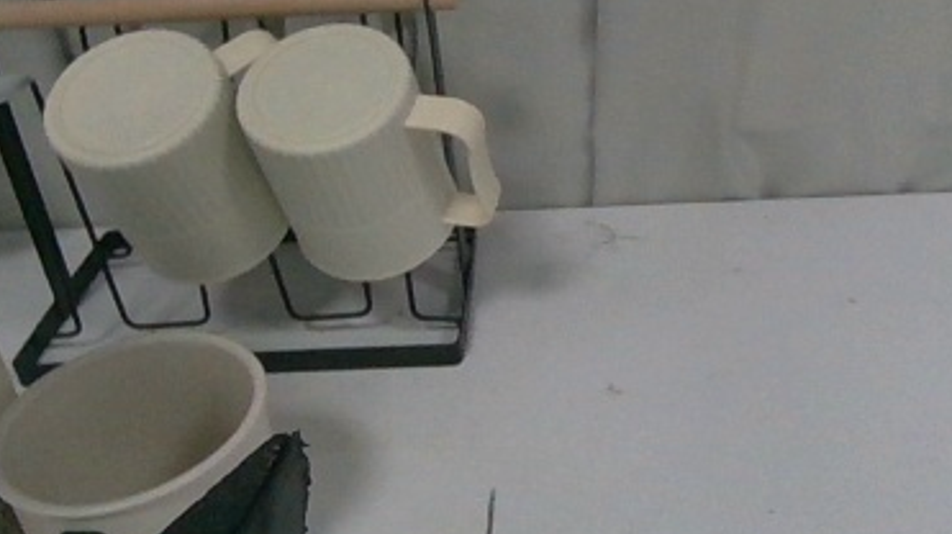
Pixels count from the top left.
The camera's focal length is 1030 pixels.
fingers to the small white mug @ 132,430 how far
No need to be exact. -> 0.37 m
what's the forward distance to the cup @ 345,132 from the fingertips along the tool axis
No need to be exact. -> 0.30 m
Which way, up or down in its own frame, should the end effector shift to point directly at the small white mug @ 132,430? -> down
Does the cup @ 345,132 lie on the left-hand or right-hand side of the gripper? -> left
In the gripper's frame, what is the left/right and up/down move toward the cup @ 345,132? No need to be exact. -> 0.11 m to the left / 0.11 m down
